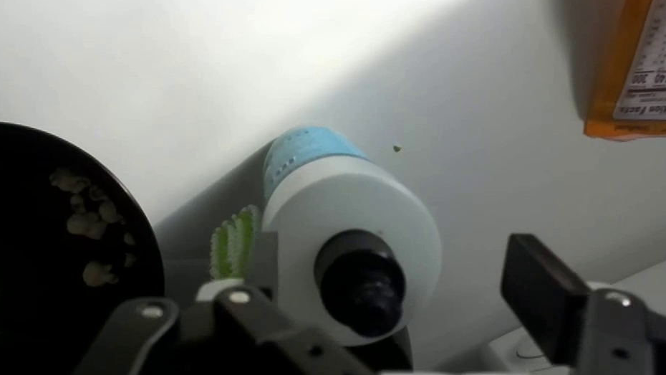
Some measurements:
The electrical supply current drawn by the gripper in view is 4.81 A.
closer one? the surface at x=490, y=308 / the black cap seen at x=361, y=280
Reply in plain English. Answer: The black cap seen at x=361, y=280, by the look of it.
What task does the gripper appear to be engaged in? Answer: Approaching or grasping a bottle
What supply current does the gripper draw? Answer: The gripper draws a supply current of 4.81 A.
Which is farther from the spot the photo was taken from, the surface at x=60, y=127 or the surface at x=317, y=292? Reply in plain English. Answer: The surface at x=60, y=127 lies farther out.
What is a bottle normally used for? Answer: Holding and dispensing liquids
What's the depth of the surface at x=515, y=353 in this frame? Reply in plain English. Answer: Estimated at 34.6 cm.
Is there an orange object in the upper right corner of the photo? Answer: Yes
